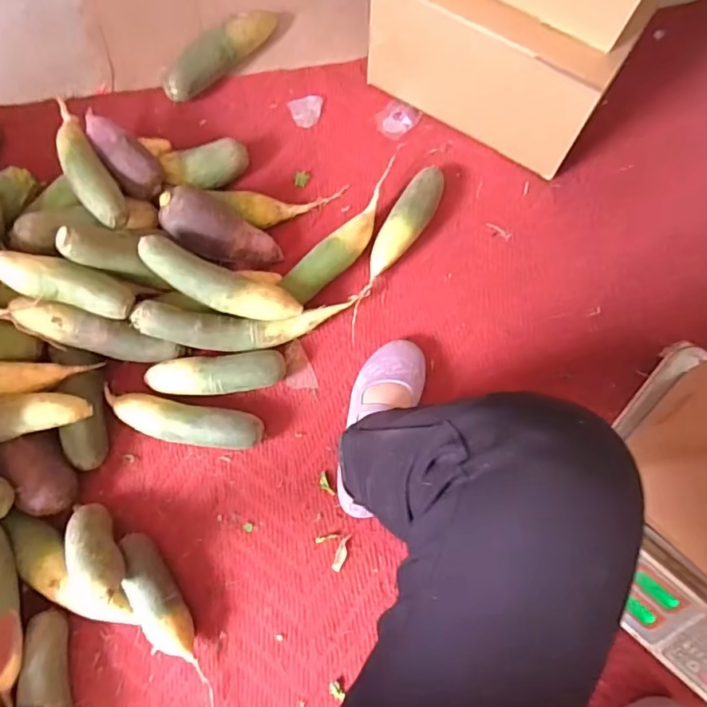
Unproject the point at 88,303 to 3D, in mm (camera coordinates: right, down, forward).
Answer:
(-334, -63, 668)

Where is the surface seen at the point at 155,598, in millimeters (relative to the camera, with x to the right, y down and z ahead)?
(-237, 292, 633)

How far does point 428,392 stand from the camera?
746mm

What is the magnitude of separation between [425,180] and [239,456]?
0.481 metres

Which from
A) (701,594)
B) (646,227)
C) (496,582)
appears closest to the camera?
(496,582)

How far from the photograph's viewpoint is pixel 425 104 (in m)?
0.856

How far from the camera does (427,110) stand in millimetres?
861

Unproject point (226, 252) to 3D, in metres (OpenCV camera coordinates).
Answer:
(-0.179, -0.142, 0.746)

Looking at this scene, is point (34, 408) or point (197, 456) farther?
point (197, 456)

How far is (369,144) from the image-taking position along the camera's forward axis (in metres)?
0.862

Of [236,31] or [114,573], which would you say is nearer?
[114,573]

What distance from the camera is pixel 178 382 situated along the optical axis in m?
0.707

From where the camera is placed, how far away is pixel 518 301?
786mm

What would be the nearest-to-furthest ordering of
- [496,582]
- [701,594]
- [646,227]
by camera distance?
[496,582], [701,594], [646,227]

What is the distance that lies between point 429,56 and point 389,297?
1.187 ft

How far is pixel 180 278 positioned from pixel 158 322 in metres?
0.066

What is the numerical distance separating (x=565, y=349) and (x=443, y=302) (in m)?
0.188

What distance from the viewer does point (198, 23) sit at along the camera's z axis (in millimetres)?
944

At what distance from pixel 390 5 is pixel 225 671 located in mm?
907

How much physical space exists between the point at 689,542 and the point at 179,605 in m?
0.574

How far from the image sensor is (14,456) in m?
0.658

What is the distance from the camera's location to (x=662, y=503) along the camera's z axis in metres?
0.538

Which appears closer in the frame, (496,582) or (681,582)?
(496,582)
